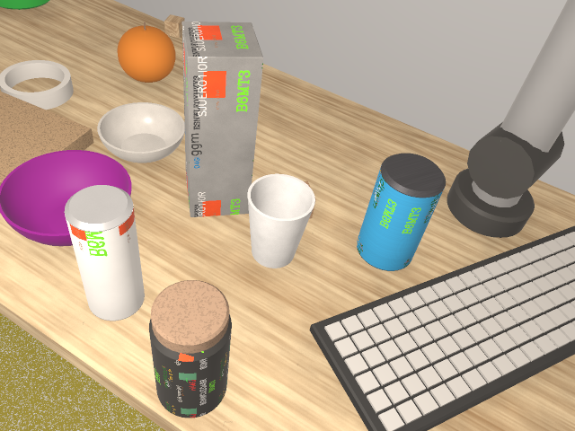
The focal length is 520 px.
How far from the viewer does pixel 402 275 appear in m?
0.583

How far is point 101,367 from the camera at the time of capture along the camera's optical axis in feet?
1.525

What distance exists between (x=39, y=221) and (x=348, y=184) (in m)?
0.370

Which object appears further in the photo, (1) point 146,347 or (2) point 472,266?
(2) point 472,266

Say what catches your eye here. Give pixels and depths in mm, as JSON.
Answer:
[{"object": "jar", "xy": [190, 347], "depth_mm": 361}, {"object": "cube", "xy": [173, 25], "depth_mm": 883}, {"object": "can", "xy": [106, 250], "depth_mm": 424}, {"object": "keyboard", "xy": [455, 337], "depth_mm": 513}]

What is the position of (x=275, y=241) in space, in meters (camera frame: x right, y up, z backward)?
(-0.012, -0.026, -0.527)

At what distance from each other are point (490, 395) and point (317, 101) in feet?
1.632

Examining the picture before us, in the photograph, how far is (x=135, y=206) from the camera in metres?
0.607

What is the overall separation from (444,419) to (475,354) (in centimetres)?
7.6

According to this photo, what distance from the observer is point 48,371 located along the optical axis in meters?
1.436

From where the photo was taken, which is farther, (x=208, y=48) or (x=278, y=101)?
(x=278, y=101)

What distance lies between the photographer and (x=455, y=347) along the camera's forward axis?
50.4 cm

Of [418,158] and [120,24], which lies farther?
[120,24]

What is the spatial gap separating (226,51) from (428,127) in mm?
664

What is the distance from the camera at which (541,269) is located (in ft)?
1.937

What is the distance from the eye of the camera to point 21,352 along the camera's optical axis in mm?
1464

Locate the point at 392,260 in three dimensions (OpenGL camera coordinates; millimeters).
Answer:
(114, -49, -566)

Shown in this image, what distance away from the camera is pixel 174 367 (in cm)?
37.8
